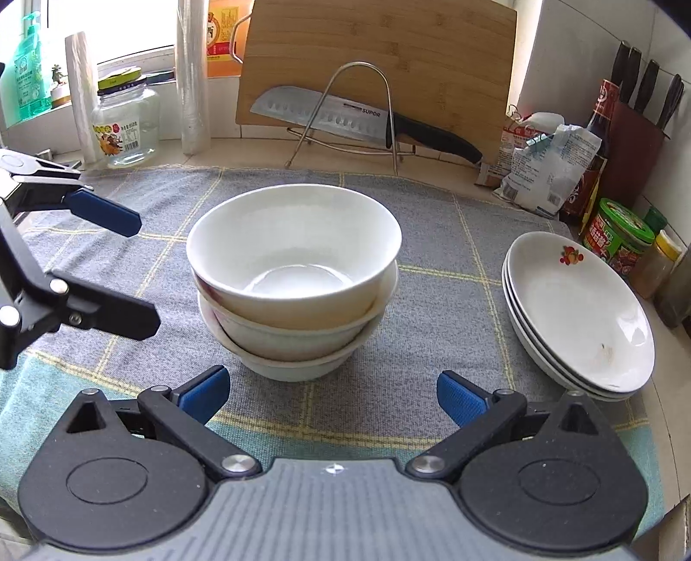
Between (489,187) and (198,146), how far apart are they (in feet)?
1.462

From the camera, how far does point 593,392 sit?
6.45 inches

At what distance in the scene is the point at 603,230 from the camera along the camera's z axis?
314 mm

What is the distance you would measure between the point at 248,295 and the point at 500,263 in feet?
0.918

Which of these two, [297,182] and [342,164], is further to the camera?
[342,164]

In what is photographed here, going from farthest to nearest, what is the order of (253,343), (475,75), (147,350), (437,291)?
(475,75), (437,291), (147,350), (253,343)

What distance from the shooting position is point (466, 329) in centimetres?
23.9

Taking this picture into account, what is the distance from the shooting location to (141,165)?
0.389m

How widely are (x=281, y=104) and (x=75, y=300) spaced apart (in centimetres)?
35.5

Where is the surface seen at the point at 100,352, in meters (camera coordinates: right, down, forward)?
(-0.174, 0.042, 0.190)

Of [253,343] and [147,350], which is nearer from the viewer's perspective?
[253,343]

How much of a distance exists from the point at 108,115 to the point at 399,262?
0.447 metres

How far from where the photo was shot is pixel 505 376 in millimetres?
212

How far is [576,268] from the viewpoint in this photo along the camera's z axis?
267mm

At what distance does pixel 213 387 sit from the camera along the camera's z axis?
0.360 feet

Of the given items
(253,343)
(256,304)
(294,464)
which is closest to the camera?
(294,464)

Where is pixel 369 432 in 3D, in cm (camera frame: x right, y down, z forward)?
(2.1, 8.2, 18.0)

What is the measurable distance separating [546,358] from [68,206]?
13.06 inches

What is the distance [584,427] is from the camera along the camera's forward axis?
2.31 inches

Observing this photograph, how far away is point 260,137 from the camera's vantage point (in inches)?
18.30

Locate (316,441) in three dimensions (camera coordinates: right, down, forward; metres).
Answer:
(-0.010, 0.085, 0.173)

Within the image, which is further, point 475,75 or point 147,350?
point 475,75

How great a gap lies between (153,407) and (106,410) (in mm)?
14
